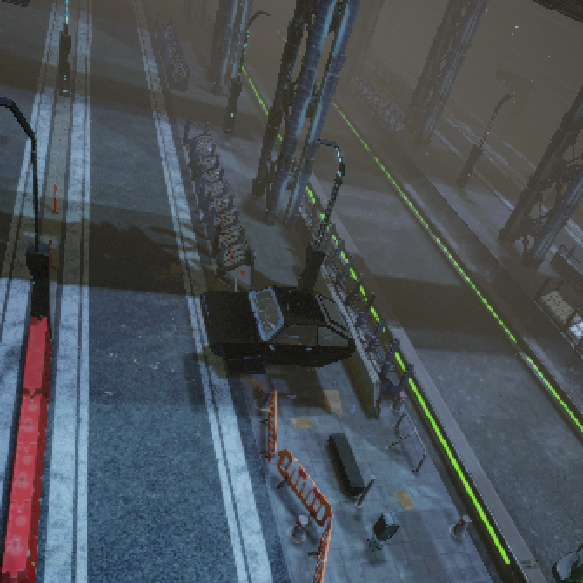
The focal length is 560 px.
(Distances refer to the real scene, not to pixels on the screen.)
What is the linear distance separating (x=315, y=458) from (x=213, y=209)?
34.6 ft

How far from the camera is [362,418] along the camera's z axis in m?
15.6

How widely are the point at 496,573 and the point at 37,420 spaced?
464 inches

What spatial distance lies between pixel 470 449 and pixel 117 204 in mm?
15247

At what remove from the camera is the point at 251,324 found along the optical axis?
1474cm

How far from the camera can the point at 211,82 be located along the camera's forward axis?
37835 millimetres

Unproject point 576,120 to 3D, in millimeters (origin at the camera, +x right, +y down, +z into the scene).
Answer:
(13395, -7693, 26775)

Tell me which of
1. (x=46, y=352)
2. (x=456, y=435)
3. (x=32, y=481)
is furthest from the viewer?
(x=456, y=435)

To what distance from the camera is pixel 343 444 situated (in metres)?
14.0

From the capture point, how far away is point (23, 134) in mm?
24405

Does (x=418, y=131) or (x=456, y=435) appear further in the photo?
(x=418, y=131)

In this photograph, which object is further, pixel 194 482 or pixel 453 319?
pixel 453 319

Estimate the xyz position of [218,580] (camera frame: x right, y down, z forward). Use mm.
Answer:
(-1470, 5789, 10427)

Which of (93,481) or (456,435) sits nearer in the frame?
(93,481)

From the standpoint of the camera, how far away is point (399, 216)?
106ft

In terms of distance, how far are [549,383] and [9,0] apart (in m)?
24.2

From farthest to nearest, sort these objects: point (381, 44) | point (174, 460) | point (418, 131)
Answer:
point (381, 44), point (418, 131), point (174, 460)

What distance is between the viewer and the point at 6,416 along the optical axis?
41.5ft

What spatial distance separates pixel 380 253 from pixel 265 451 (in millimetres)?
16078

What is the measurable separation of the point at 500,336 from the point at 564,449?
6.64 m

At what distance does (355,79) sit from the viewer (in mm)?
49044

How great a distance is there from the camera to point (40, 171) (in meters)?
22.4

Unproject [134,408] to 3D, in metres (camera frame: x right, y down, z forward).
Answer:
(-3.80, 2.96, 13.78)
